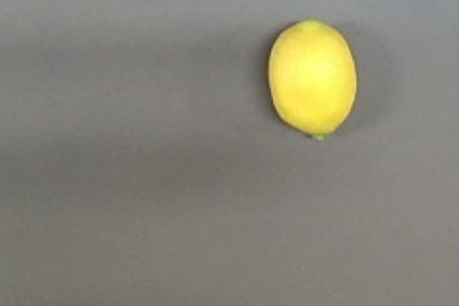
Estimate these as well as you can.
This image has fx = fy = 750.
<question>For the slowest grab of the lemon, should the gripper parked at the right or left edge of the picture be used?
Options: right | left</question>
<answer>left</answer>
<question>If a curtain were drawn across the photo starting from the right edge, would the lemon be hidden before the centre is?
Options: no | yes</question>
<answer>yes</answer>
